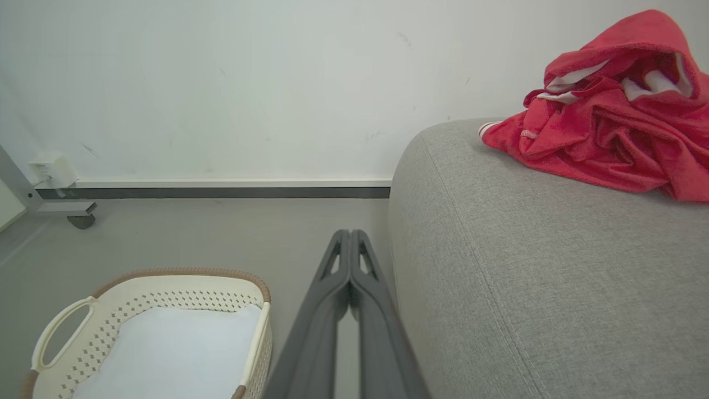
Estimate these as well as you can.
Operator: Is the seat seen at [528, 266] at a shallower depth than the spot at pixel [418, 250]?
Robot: yes
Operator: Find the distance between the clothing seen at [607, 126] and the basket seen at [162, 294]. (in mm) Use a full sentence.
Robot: The 3D distance between the clothing seen at [607, 126] and the basket seen at [162, 294] comes to 669 mm.
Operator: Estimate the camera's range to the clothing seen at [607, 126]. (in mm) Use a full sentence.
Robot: From the viewpoint of this photo, the clothing seen at [607, 126] is 257 mm away.
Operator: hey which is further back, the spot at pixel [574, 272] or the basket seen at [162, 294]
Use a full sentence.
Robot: Depth comparison of the spot at pixel [574, 272] and the basket seen at [162, 294]: the farther is the basket seen at [162, 294].
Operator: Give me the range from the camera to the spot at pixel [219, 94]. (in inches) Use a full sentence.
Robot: From the lens, the spot at pixel [219, 94] is about 27.5 in away.
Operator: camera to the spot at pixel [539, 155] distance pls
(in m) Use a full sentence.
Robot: The depth of the spot at pixel [539, 155] is 0.298 m.
